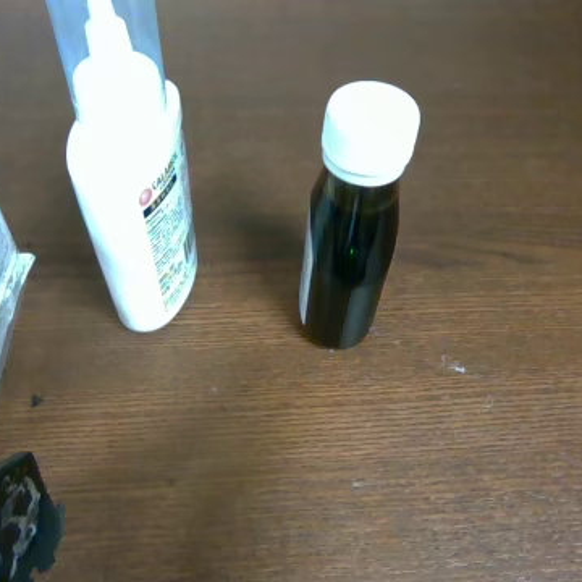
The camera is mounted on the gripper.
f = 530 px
1. Looking at this image, would you say the white bottle at pixel (131, 210) sits within 3.7 in of the gripper's fingertips in a direct line?
Nope.
2. Relative to the dark bottle at pixel (351, 243), is the white bottle at pixel (131, 210) on the left or the right in the image?
Left.
3. With a forward move of 2 in, do the fingertips end up beyond where they'd be level with the dark bottle at pixel (351, 243)?
Nope.
